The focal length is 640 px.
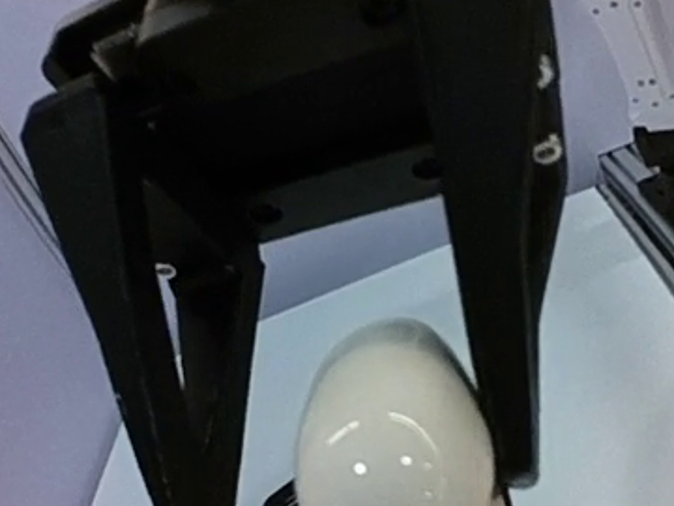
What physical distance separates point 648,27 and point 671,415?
305mm

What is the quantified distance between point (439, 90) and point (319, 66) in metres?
0.033

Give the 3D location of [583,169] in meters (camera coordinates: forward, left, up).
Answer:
(0.823, -0.333, 0.118)

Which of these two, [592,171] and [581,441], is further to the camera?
[592,171]

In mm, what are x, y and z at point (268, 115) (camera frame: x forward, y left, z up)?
(127, 14, 28)

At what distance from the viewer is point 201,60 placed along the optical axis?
110 mm

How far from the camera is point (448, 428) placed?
0.072 m

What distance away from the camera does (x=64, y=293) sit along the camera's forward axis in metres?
0.870

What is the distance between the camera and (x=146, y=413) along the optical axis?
0.092 meters

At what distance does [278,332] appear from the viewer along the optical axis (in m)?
0.827

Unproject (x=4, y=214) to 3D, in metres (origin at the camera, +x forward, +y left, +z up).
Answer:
(0.807, 0.461, 0.059)

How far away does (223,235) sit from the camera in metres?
0.136

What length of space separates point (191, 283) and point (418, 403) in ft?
0.254

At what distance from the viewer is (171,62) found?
4.30 inches

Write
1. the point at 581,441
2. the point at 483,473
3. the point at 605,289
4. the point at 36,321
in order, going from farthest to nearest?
the point at 36,321 > the point at 605,289 > the point at 581,441 > the point at 483,473

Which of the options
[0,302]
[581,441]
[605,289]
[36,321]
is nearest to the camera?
[581,441]

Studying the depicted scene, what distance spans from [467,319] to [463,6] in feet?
0.145

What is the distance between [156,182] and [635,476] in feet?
1.383

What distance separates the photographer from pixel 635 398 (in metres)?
0.467

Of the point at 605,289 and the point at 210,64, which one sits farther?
the point at 605,289

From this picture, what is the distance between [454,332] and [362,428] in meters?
0.599

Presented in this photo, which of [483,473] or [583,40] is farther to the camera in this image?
[583,40]

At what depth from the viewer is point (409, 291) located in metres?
0.763
